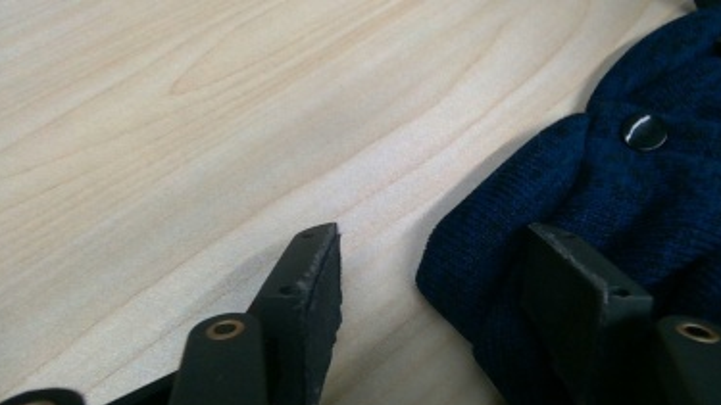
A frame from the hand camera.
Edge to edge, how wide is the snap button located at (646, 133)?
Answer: 1.1 centimeters.
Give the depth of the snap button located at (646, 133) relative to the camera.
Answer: 10.6 centimeters.
